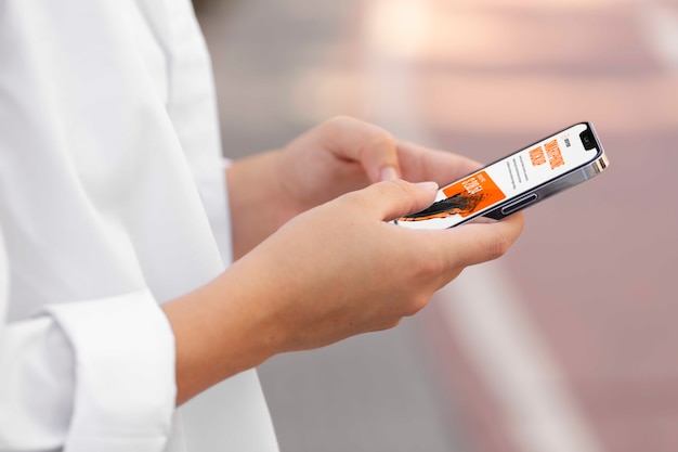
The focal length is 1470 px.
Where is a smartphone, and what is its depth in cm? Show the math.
Pixel: (516, 181)
Opposite edges: (399, 224), (600, 144)
Apparent size = √((600 - 399)² + (224 - 144)²) = 216 px
Physical size ≈ 11.3 cm
Distance from the camera = focal length · physical size / apparent size = 1470 · 11.3 / 216 = 76.9 cm
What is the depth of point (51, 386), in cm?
60.5
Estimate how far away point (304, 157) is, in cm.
83.8
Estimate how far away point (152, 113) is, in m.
0.68
